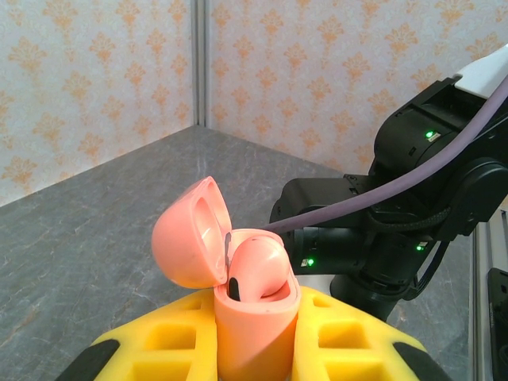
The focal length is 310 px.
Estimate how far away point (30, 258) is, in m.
0.436
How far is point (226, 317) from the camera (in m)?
0.069
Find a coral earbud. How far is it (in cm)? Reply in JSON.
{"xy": [259, 266], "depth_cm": 7.5}
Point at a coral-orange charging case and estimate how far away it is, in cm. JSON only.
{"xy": [194, 238], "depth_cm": 6.5}
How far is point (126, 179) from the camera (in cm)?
62.6
